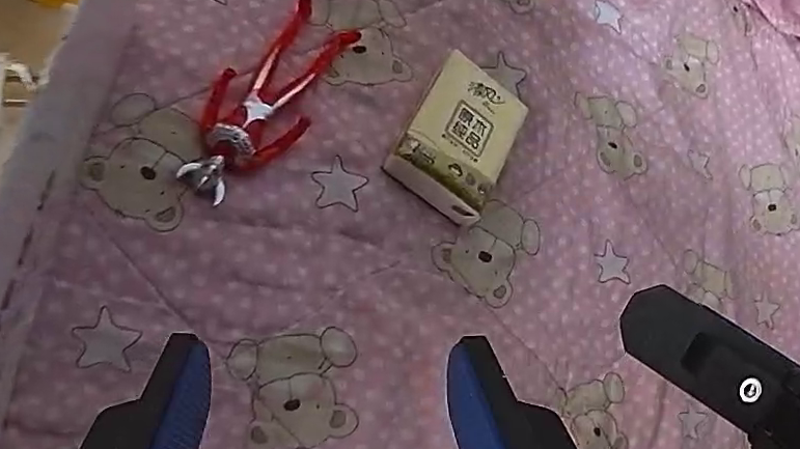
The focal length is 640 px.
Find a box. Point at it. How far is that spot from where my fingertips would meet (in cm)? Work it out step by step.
Where the fingertips would meet: at (325, 350), depth ≈ 13.1 cm
Box: at (450, 153), depth ≈ 30.8 cm
Ahead = object depth − fingertip depth = 30.8 − 13.1 = 17.7 cm
Right of the fingertips ≈ 6.1 cm
Down from the fingertips ≈ -5.0 cm
Total distance = √(ahead² + right² + down²) = √(17.7² + 6.1² + (-5.0)²) = 19.4 cm
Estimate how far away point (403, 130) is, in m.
0.33
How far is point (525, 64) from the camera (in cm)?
36.4
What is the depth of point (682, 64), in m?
0.43
